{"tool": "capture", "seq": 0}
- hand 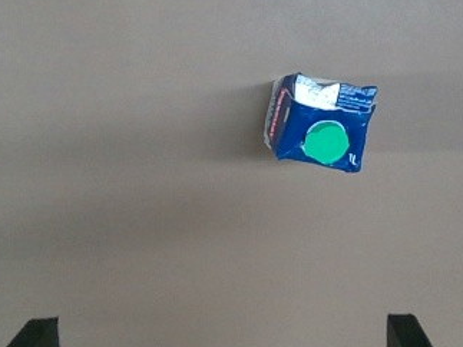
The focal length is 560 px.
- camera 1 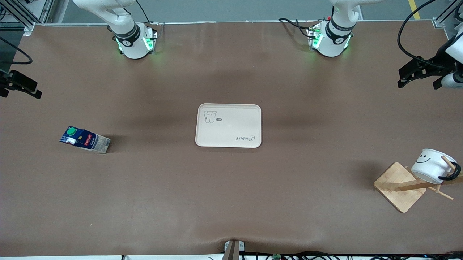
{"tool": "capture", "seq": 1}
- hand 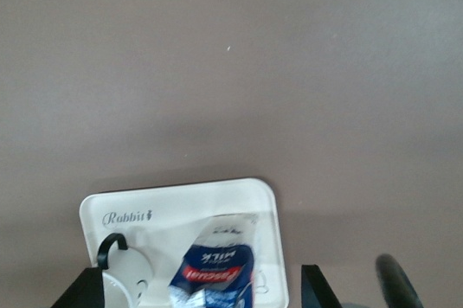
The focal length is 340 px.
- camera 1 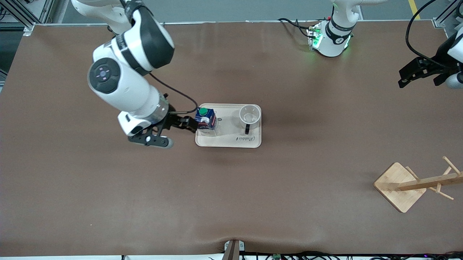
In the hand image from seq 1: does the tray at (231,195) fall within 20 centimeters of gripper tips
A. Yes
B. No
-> B.
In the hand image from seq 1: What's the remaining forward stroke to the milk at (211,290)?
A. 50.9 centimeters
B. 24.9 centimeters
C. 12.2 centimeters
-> C.
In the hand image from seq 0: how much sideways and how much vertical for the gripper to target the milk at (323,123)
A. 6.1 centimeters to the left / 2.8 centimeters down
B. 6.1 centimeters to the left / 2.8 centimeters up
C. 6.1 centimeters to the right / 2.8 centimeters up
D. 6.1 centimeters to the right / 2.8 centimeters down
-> C.
